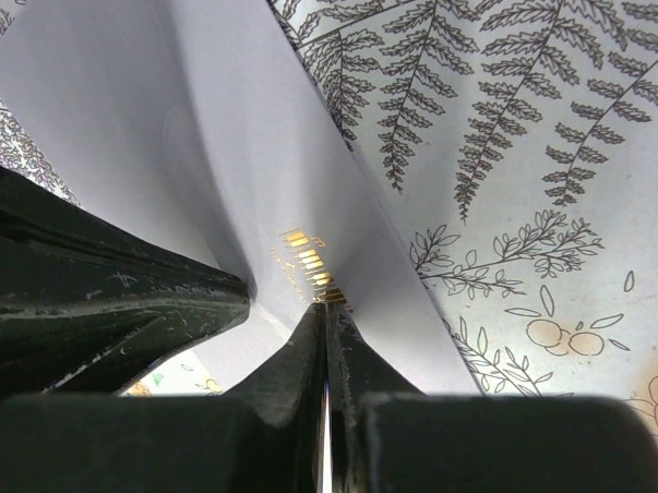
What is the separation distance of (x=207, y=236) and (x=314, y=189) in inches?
1.88

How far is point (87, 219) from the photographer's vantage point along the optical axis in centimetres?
11.7

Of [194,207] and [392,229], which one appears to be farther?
[194,207]

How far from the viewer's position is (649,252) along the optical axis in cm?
10.5

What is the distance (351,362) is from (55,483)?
0.068 meters

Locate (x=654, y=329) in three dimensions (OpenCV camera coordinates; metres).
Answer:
(0.080, 0.020, 0.114)

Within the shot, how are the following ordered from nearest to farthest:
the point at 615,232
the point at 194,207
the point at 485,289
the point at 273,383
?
the point at 273,383, the point at 615,232, the point at 485,289, the point at 194,207

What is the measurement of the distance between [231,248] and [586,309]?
0.350ft

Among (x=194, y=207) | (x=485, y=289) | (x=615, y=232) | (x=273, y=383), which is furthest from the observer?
(x=194, y=207)

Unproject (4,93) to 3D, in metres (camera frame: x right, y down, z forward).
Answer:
(-0.114, -0.054, 0.165)

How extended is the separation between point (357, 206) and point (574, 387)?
0.080 metres

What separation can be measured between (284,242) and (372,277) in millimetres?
30

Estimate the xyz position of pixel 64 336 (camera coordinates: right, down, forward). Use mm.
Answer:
(-66, 22, 117)

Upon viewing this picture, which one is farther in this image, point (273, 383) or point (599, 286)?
point (599, 286)

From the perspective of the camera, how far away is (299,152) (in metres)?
0.129

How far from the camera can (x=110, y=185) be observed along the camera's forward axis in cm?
16.8

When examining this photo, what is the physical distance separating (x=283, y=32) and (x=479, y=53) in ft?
0.152

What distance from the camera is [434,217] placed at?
0.123 m

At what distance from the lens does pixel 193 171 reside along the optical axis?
0.148m

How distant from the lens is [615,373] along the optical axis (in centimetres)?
12.4

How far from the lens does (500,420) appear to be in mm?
32

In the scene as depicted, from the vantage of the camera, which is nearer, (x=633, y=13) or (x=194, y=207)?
(x=633, y=13)

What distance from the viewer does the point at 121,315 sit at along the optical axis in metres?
0.122
